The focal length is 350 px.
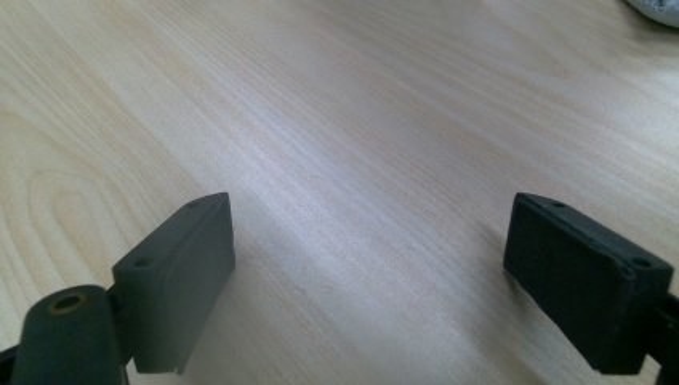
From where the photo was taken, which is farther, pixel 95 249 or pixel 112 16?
pixel 112 16

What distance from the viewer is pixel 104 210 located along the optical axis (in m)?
0.109

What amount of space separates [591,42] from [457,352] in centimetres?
14.3

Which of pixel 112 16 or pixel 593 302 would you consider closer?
pixel 593 302

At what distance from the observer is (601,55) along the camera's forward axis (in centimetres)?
14.4

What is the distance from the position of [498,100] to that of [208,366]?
0.130 metres

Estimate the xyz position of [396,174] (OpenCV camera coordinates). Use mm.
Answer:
(19, -6, 116)

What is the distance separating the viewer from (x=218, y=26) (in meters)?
0.153

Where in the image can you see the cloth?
(657,8)

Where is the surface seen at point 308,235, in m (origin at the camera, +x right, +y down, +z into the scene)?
(-0.009, 0.013, 0.105)

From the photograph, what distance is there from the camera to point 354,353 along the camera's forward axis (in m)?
0.089

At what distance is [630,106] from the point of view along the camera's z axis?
0.130 m

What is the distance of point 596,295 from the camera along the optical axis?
6.3 centimetres

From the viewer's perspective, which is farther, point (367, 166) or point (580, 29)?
point (580, 29)

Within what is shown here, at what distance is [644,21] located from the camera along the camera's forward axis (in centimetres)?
15.4

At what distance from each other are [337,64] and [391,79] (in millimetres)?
23

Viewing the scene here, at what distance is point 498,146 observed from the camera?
0.121 m

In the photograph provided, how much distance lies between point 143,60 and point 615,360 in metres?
0.175
